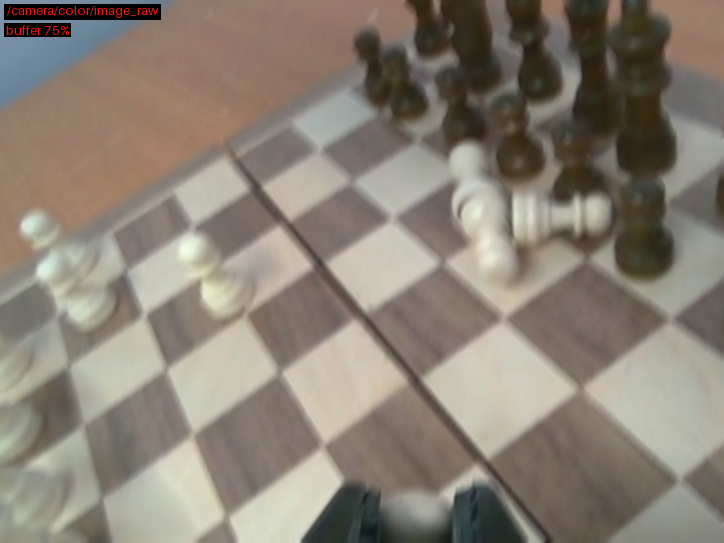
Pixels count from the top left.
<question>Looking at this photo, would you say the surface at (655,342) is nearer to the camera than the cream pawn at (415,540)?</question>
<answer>No</answer>
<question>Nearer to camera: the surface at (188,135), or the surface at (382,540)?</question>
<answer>The surface at (382,540)</answer>
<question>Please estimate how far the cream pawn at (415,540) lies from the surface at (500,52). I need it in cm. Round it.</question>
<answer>23 cm</answer>
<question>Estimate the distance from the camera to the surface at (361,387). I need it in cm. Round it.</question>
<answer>17 cm</answer>
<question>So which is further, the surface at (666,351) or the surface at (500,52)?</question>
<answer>The surface at (500,52)</answer>
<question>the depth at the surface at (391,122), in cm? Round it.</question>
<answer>26 cm</answer>
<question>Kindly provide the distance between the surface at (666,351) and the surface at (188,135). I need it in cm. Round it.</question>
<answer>29 cm</answer>
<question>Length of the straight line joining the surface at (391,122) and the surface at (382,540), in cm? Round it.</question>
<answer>20 cm</answer>
